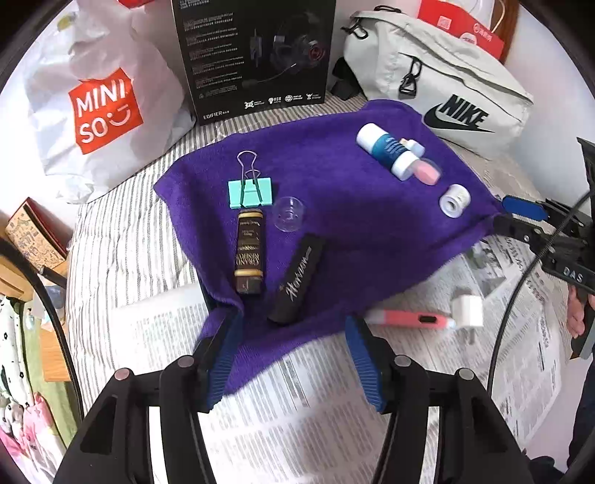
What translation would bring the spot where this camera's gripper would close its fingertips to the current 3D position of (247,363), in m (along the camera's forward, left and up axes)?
(0.006, 0.031, -0.034)

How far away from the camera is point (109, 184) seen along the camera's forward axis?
22.6 centimetres

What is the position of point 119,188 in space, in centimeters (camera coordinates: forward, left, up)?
(24.1, 24.6, 9.8)

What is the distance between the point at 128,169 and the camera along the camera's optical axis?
22.9 cm

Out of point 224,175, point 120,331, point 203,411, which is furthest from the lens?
point 224,175

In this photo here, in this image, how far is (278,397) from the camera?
5.96 inches

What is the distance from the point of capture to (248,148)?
0.745 ft

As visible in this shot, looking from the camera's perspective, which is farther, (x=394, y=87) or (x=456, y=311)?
(x=394, y=87)

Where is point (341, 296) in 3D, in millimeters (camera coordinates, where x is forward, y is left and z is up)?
(181, -38, -31)

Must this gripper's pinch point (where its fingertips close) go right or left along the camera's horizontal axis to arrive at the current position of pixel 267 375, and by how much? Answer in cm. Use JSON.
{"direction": "left", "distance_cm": 2.1}

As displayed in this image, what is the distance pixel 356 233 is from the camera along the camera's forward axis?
8.14 inches

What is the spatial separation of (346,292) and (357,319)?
3.07 inches

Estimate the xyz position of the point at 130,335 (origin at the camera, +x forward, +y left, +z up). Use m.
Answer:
(0.162, 0.150, -0.070)

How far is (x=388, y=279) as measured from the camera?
0.622 feet

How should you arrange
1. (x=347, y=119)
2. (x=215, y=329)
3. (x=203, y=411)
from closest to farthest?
(x=203, y=411), (x=215, y=329), (x=347, y=119)

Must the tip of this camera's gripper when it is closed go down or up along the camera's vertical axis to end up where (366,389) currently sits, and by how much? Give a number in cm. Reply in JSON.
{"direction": "down", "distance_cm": 1.7}

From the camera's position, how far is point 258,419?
14.2 centimetres

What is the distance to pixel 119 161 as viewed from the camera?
0.20 meters

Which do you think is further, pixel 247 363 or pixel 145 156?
pixel 145 156

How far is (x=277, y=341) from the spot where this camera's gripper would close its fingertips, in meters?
0.02

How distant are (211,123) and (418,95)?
321 millimetres

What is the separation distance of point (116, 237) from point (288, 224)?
206 millimetres

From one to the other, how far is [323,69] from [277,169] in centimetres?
20.2

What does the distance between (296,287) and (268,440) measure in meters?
0.12

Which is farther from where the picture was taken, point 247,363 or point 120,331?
point 120,331

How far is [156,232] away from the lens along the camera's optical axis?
0.696ft

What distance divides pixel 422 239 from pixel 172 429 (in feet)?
0.79
